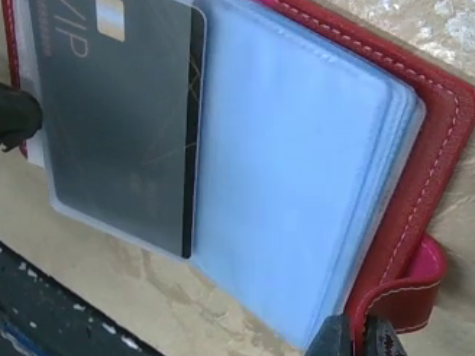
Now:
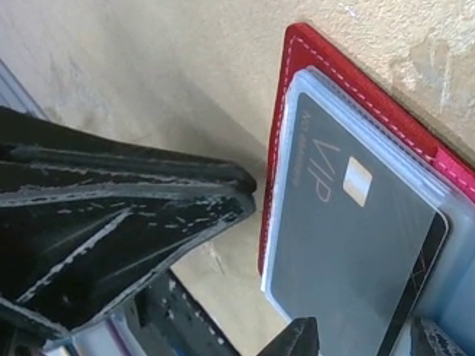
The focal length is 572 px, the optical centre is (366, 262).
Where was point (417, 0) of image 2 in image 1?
out of view
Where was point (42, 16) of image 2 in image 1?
out of view
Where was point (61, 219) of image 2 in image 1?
out of view
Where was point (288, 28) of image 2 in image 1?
out of view
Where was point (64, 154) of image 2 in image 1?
out of view
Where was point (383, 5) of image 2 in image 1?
out of view
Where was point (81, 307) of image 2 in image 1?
out of view
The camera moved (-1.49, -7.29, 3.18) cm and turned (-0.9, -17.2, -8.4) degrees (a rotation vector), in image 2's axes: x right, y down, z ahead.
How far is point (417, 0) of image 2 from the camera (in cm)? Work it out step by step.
In image 1: out of view, so can't triangulate
Depth by eye ≈ 11.6 cm
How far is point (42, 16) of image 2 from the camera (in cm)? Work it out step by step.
In image 1: out of view, so can't triangulate
Depth by eye ≈ 32.3 cm
